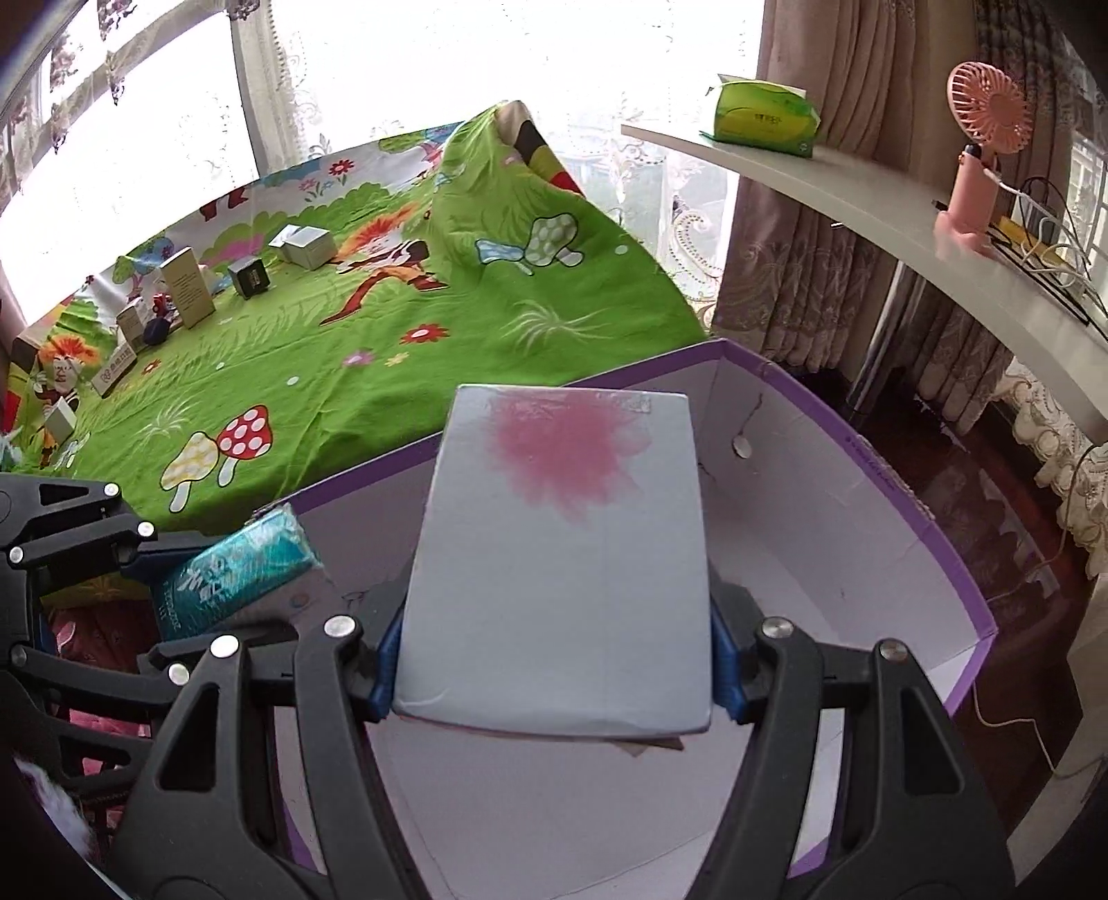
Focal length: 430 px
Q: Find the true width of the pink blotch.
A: It measures about 3.4 centimetres.
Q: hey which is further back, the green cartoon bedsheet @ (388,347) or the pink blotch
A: The green cartoon bedsheet is further away.
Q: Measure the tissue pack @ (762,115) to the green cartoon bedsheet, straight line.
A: The distance is about 47.3 centimetres.
